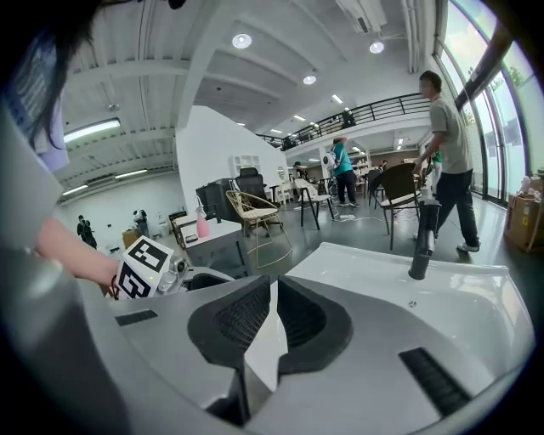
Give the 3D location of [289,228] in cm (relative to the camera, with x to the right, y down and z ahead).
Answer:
(24.8, 26.7, 206.9)

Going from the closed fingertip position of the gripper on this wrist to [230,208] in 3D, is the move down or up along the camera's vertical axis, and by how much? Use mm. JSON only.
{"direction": "up", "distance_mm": 133}

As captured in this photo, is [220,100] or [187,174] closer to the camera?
[187,174]

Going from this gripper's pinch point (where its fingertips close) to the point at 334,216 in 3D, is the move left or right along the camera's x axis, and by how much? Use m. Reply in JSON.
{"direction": "right", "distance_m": 1.112}

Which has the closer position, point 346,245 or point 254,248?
point 346,245

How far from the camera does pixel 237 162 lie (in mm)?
3700

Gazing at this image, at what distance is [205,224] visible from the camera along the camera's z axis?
0.80m

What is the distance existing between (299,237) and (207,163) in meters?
3.06

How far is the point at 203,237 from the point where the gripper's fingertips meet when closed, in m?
0.82

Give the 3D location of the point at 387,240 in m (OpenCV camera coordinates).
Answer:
(1.222, 0.308, 1.115)

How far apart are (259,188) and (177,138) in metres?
2.08

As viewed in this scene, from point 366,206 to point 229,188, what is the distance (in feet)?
9.51

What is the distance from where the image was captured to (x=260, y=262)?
1.25 m

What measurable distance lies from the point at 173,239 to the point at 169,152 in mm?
2915

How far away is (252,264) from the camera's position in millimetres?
1232

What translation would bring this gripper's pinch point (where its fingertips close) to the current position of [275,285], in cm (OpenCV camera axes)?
(1.1, 13.4, 19.5)

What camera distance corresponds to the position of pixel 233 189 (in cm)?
259.3

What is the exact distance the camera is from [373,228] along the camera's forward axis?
1458mm

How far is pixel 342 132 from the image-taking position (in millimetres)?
4566

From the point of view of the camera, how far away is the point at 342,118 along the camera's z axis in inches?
183.67

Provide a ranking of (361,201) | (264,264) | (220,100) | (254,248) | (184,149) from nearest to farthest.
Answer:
(264,264)
(254,248)
(184,149)
(361,201)
(220,100)

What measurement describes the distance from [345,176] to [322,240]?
1880 millimetres

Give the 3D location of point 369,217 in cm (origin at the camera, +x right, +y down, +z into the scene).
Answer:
(157.0, 7.6, 184.7)

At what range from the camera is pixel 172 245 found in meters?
3.09

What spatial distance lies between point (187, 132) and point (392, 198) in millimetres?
3581

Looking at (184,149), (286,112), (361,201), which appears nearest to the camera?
(184,149)

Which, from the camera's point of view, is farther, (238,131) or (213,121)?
(238,131)
